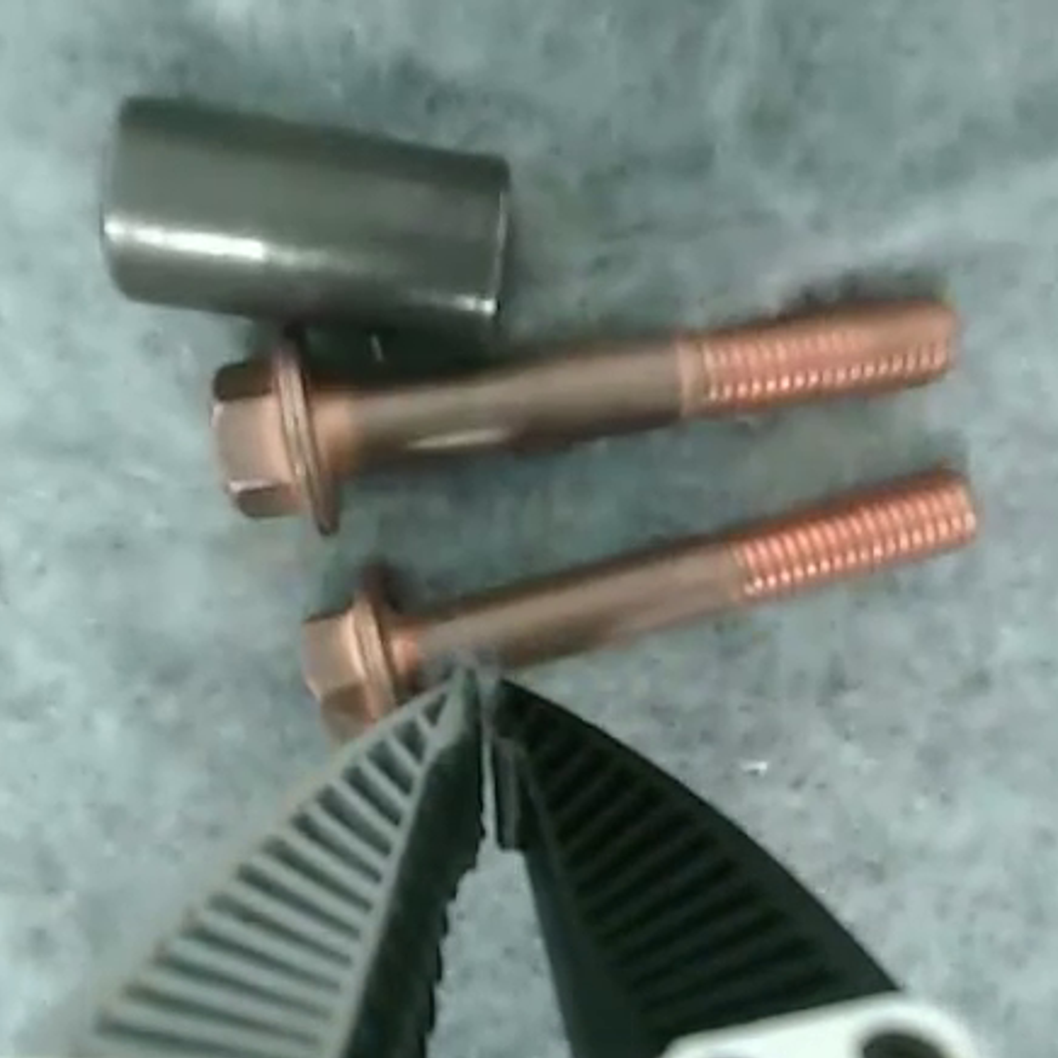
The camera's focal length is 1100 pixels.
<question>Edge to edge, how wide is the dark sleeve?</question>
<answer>2.0 centimeters</answer>
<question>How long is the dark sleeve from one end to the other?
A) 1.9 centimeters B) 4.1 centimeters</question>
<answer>B</answer>
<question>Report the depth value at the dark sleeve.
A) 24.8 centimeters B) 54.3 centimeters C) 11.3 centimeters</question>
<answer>C</answer>
